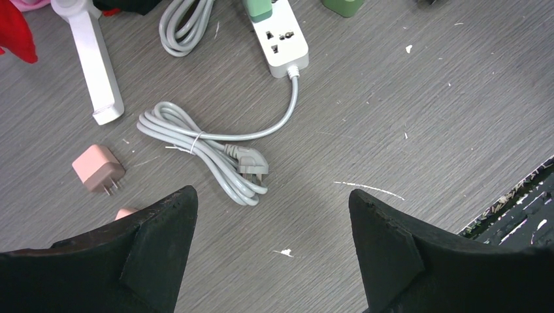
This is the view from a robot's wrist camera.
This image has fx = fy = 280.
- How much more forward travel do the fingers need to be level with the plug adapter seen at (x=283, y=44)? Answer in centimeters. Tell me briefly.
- 22.3cm.
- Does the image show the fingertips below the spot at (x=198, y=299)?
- No.
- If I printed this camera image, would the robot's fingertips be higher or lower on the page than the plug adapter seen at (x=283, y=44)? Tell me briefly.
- In the camera image, the robot's fingertips appear lower than the plug adapter seen at (x=283, y=44).
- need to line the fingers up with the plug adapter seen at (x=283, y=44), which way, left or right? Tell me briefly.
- Right, no doubt.
